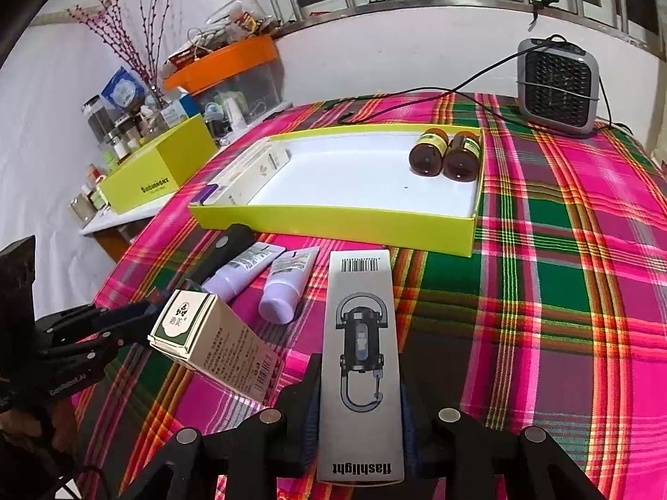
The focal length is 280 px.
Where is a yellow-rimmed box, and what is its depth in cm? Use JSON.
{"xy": [348, 184], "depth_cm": 25.9}
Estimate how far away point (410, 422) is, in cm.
8.0
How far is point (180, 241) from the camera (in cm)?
28.3
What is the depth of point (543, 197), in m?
0.20
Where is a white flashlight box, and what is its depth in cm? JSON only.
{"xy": [361, 441], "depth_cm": 8.8}
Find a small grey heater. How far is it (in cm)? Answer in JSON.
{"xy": [558, 99], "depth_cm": 24.5}
